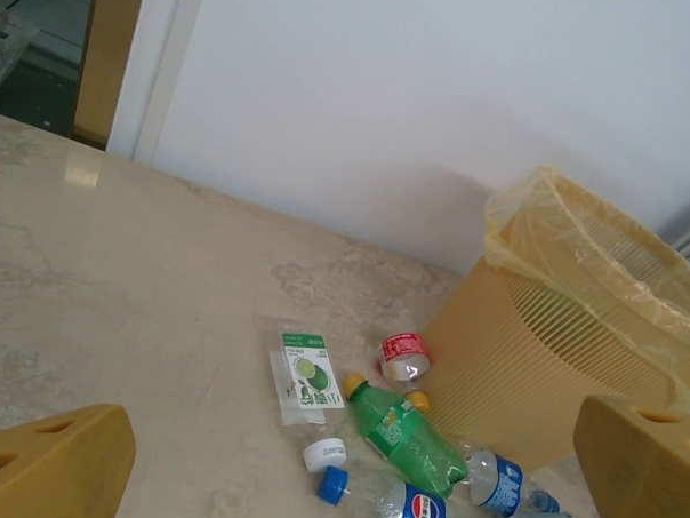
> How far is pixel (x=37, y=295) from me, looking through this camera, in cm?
42.6 centimeters
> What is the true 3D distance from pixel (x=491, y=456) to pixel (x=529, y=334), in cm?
16.6 centimeters
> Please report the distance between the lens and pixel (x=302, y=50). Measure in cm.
59.9 centimeters
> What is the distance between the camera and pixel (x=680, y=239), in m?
0.849 meters
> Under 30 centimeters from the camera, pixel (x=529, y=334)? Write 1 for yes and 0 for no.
0
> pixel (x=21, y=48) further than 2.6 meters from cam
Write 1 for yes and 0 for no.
0
